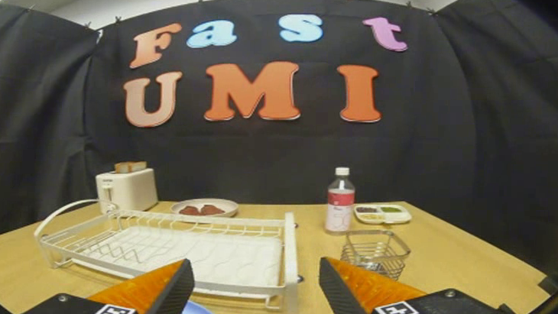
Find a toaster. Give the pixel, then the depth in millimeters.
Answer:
[126, 189], 628 millimeters

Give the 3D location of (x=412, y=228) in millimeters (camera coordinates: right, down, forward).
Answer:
(362, 204, 575)

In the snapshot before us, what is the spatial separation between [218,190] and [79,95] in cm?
86.3

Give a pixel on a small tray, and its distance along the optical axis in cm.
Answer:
(382,214), 64.9 cm

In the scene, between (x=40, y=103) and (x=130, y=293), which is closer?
(x=130, y=293)

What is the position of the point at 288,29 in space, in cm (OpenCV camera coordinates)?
(5.4, -58.2, 87.6)

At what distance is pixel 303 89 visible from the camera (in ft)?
2.888

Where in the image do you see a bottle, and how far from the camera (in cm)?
(340,200), 53.9 cm

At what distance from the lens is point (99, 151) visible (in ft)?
3.028

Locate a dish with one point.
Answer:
(204,207)

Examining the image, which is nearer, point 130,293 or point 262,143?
point 130,293

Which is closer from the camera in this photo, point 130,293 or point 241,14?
point 130,293

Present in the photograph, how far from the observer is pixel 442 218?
0.867 meters

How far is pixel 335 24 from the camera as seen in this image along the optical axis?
2.845 ft

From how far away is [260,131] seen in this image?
2.929ft

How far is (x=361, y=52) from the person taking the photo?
86.8 cm

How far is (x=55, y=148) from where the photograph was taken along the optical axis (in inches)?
30.56

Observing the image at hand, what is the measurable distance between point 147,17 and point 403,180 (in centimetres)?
138.2

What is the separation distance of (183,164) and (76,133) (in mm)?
582

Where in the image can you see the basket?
(375, 251)

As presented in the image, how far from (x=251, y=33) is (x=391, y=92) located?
59.6 cm

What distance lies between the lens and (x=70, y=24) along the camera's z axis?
738mm

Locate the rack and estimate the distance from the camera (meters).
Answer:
(182, 251), 0.437 meters
